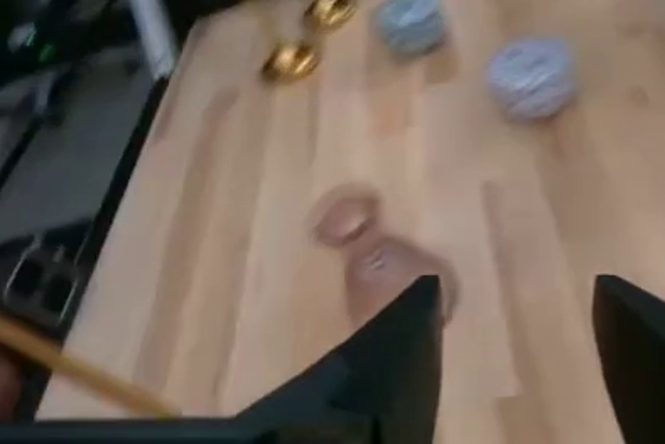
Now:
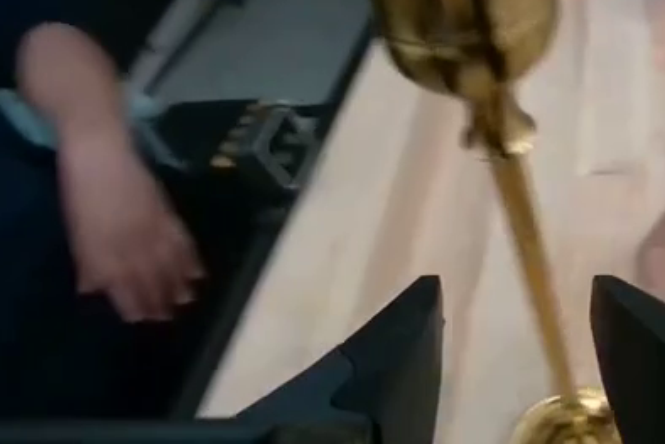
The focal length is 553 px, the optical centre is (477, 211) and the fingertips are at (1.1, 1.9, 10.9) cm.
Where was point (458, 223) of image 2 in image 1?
[208, 316]
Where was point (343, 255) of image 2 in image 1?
[113, 368]
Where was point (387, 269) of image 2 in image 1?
[153, 369]
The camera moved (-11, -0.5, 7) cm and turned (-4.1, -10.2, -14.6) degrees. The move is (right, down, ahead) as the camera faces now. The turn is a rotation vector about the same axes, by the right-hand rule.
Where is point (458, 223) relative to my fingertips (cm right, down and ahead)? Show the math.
Match in image 1: (208, 316)
Lens distortion: small
Corrected for the turn = (208, 316) rotated by (4.1, 10.2, 14.6) degrees = (310, 216)
Shift in x = 310 - 458 = -148 px
Pixels from centre = 310 - 477 = -167 px
Depth = (focal length * move right - pixels from centre * move ahead) / shift = (553 * (-11) - (-167) * 7) / (-148) = (-6083 - (-1169)) / (-148) = -4914 / (-148) = 33.2 cm
Right of the camera = (x - centre x) * depth / focal length = (458 - 477) * 33.2 / 553 = -1.1 cm
Down from the camera = (y - centre y) * depth / focal length = (223 - 211) * 33.2 / 553 = 0.7 cm
Offset = (right, down, depth) - fingertips = (-1.1, 0.7, 33.2) - (1.1, 1.9, 10.9) = (-2.2, -1.2, 22.3) cm
Between the fingers? no
